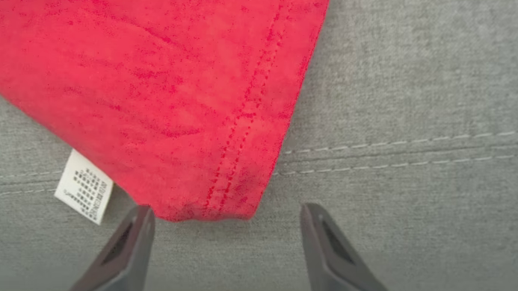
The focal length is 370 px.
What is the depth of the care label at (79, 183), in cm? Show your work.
Physical size ≈ 2.5 cm
Edge pixels: (63, 172), (107, 202)
Apparent size = √((107 − 63)² + (202 − 172)²) = 53 px
Distance from the camera = focal length × physical size / apparent size = 370 × 2.5 / 53 = 17.5 cm
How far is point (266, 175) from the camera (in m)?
0.126
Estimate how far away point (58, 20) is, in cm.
14.8
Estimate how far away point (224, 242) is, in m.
0.171
